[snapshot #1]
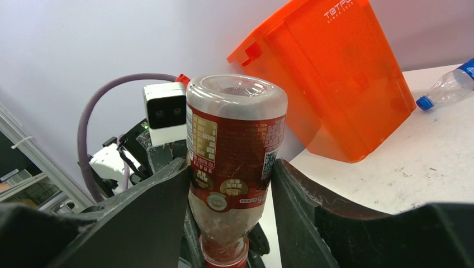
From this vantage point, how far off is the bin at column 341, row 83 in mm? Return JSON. {"result_mm": 515}
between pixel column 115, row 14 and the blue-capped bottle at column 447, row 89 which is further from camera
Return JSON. {"result": "pixel column 115, row 14"}
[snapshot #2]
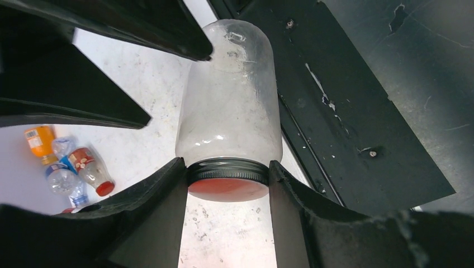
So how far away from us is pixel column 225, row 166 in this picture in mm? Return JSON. {"result_mm": 132}
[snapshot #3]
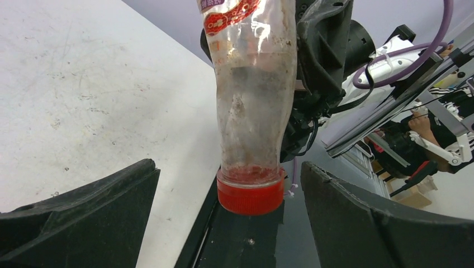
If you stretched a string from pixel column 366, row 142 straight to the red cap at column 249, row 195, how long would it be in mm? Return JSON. {"result_mm": 1333}
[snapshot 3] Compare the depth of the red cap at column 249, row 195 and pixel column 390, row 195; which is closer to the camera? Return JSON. {"result": "red cap at column 249, row 195"}
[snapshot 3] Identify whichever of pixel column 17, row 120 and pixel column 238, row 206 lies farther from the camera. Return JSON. {"result": "pixel column 17, row 120"}
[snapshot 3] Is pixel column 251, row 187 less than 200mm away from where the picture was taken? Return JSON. {"result": true}
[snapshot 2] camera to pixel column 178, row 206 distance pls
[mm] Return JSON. {"result_mm": 118}
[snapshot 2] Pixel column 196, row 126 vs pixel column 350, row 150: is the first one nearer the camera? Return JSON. {"result": true}
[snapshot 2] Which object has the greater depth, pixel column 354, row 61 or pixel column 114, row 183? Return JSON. {"result": "pixel column 114, row 183"}
